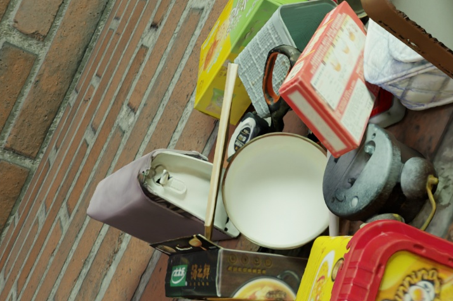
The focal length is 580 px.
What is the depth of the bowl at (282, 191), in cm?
57.5
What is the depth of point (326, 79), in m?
0.493
